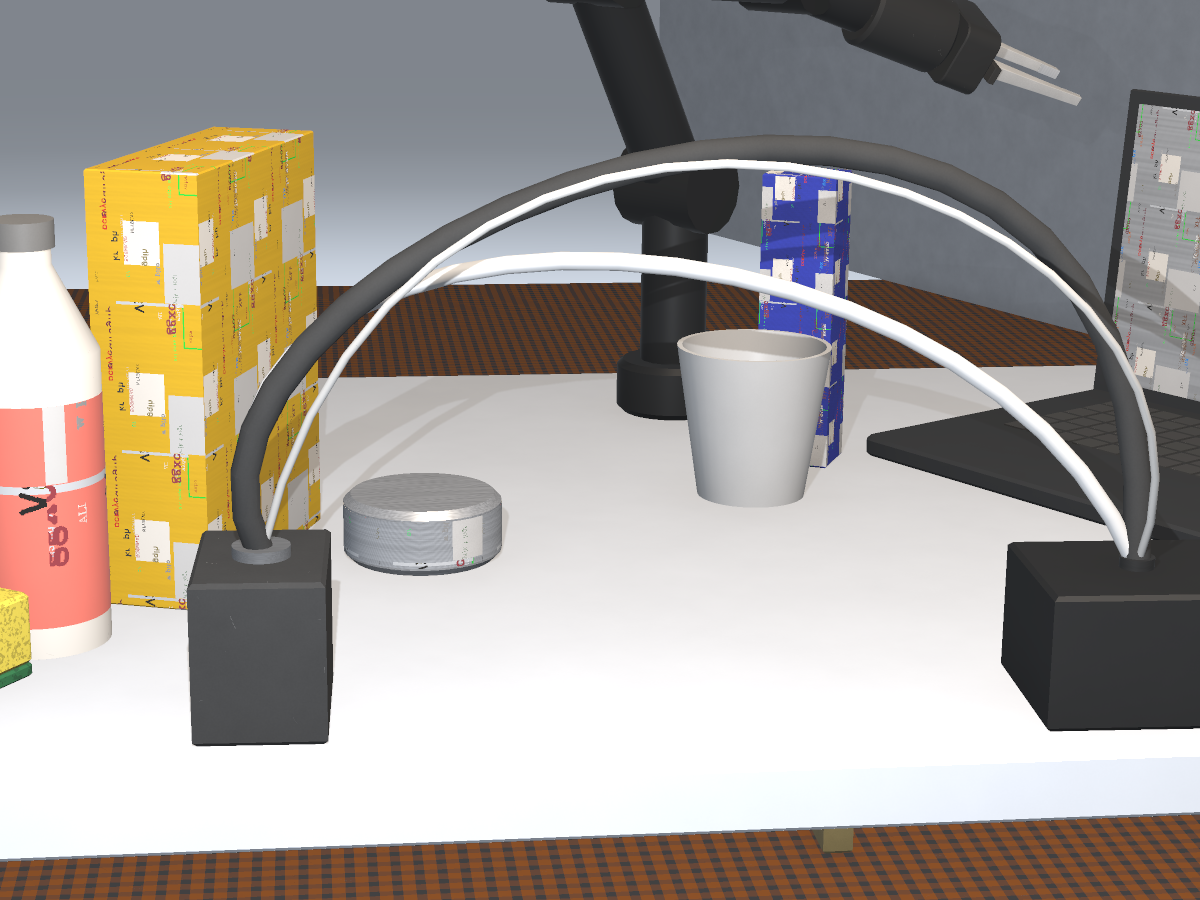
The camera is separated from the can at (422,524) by 1.3 m.
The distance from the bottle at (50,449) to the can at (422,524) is 0.2 m.
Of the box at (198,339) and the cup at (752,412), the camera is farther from the cup.
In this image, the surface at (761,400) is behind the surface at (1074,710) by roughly 0.3 m.
